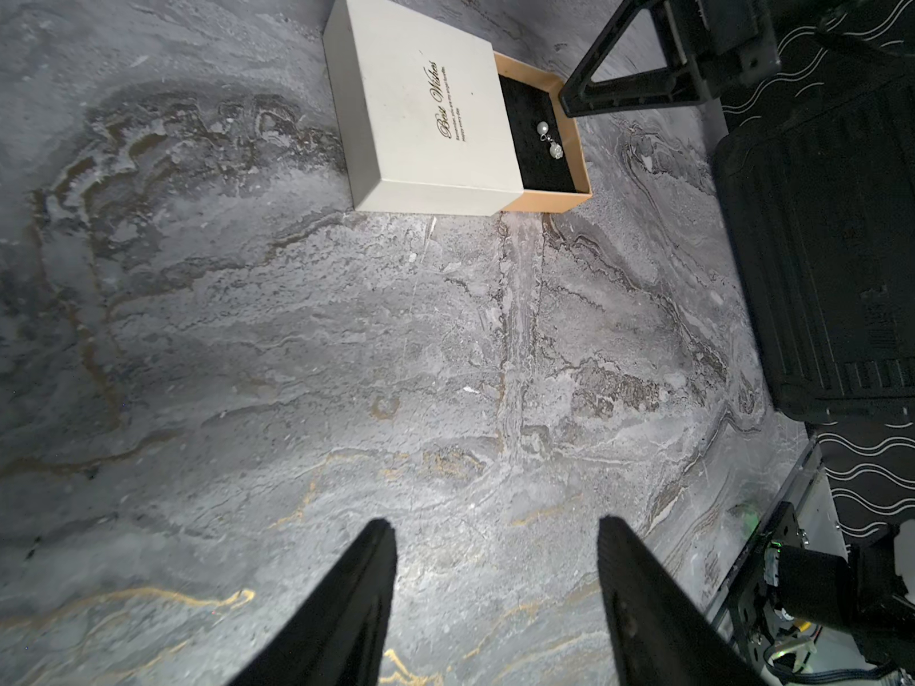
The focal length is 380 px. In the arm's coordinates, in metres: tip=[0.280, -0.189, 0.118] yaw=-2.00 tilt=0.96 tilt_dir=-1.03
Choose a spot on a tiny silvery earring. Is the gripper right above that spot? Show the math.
Tiny silvery earring: pixel (543, 127)
Where the gripper would land: (350, 493)
Offset right in the picture ~ 0.099 m
Offset up in the picture ~ 0.220 m
Picture right, in the arm's axes = (cos(yaw), sin(yaw)) = (cos(-2.00), sin(-2.00)) = (-0.416, -0.909)
Picture up, in the arm's axes = (-sin(yaw), cos(yaw)) = (0.909, -0.416)
Move = offset right * picture right + offset up * picture up = 0.099 * (-0.416, -0.909) + 0.220 * (0.909, -0.416) = (0.159, -0.182) m
New position = tip + move = (0.280, -0.189) + (0.159, -0.182) = (0.439, -0.371) m
Length of the move = sqrt(0.159**2 + (-0.182)**2) = 0.242 m
Lined up (within 0.02 m)? 0.242 >= 0.02, so no
